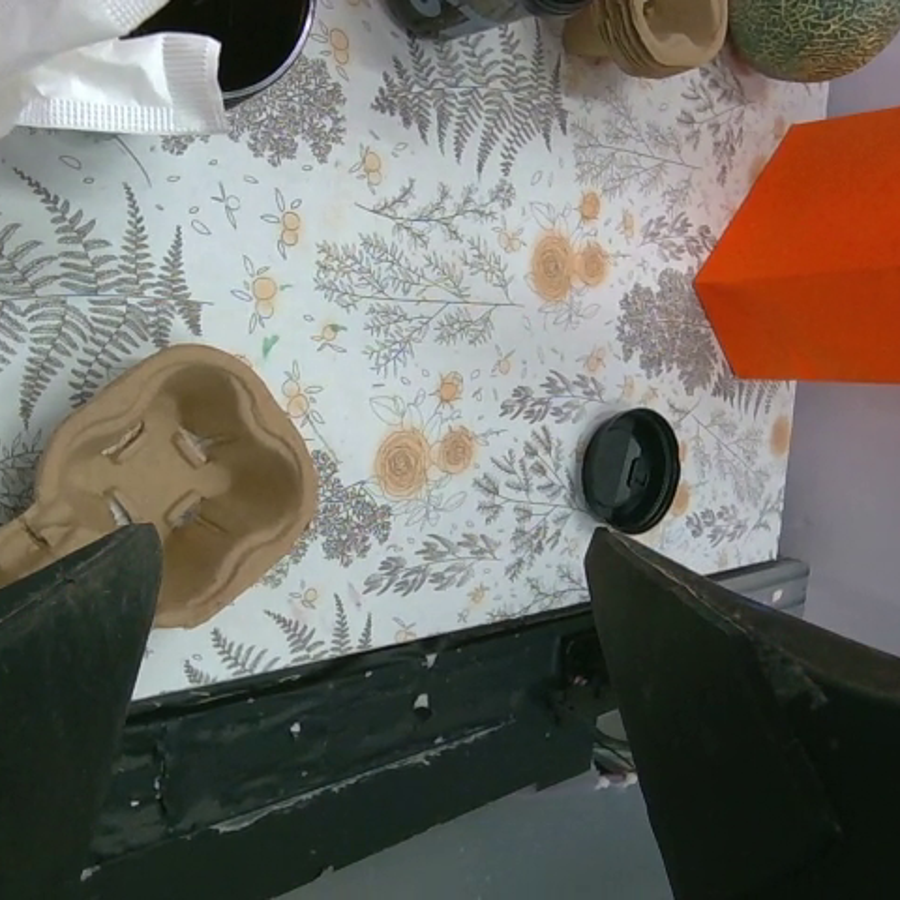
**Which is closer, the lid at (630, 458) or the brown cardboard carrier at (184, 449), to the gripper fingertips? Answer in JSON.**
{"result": "brown cardboard carrier"}

